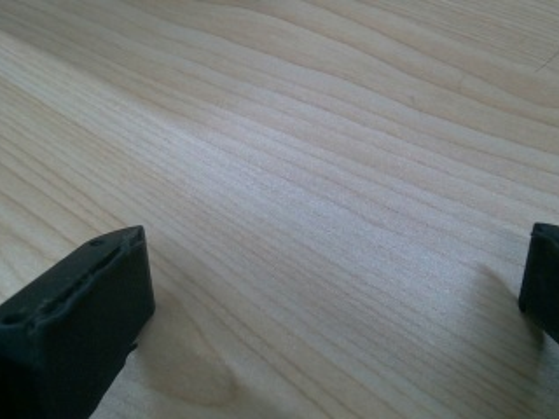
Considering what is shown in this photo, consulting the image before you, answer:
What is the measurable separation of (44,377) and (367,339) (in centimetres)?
6.5

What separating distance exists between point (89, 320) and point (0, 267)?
59 millimetres

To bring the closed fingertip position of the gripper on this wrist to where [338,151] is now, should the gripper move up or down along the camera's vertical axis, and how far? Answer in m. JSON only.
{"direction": "up", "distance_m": 0.024}

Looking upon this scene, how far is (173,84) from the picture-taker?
0.131 meters

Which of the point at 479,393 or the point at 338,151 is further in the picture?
the point at 338,151

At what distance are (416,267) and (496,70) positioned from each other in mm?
81

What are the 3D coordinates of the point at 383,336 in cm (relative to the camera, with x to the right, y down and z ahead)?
(2.5, 3.1, 9.0)

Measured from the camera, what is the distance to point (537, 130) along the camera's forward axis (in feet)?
0.378

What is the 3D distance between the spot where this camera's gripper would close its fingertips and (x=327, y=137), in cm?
3.0

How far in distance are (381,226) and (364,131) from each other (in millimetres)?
33

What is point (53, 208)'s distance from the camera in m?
0.111

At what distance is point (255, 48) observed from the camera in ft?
0.452

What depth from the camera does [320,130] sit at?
0.119 m

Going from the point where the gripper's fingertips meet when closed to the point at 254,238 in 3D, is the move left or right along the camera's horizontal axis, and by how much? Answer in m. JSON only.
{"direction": "left", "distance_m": 0.022}

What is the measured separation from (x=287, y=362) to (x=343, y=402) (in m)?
0.015

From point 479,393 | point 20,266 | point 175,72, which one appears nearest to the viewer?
point 479,393

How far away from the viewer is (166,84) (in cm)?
13.2

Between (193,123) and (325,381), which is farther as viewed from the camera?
(193,123)

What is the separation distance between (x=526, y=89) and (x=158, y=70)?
4.99 inches

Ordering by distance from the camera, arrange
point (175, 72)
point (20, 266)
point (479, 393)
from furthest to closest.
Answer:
point (175, 72) → point (20, 266) → point (479, 393)

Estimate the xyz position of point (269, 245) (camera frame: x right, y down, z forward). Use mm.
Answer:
(-2, 10, 103)

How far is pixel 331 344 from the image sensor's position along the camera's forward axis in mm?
90

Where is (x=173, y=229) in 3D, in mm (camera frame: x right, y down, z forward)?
(-29, 6, 106)

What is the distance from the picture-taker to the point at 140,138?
0.398 ft

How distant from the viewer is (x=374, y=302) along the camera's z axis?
0.094 meters

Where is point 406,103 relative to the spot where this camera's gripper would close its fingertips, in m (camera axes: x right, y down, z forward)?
(0.026, -0.041, 0.011)
